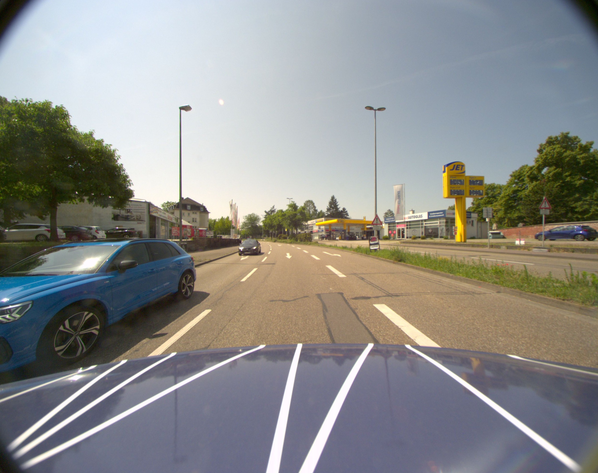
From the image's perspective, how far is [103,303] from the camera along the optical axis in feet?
10.2

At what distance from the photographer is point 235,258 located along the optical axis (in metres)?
16.7

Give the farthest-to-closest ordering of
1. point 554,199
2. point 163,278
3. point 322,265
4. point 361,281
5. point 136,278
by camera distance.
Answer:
point 554,199 > point 322,265 > point 361,281 > point 163,278 > point 136,278

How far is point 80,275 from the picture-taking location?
4025 mm

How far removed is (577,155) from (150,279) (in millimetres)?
61078

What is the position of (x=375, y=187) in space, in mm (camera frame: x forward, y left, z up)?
(14613, -5228, 3580)

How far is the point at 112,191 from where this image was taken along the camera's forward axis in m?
12.2

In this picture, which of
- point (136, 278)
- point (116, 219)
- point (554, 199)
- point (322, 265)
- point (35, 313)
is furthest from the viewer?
point (554, 199)

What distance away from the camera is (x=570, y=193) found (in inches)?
1411

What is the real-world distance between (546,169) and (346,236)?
4080 cm

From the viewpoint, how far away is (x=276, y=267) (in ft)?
37.3

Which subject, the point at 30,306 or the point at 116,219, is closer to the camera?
the point at 30,306

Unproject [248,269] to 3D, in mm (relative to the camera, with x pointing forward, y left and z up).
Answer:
(10953, 2685, -1609)

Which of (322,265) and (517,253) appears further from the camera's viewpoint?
(517,253)

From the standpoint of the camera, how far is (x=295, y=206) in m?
42.5

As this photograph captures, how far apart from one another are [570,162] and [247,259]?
185 feet

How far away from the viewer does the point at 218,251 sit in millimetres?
22972

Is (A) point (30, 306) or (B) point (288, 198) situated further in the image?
(B) point (288, 198)

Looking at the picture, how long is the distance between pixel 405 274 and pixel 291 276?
15.5 feet

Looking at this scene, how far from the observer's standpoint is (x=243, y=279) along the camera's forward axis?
332 inches

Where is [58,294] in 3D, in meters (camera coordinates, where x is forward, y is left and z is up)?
(2.70, 3.12, -0.71)

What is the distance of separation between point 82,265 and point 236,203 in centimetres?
3794

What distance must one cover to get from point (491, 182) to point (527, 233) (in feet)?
131
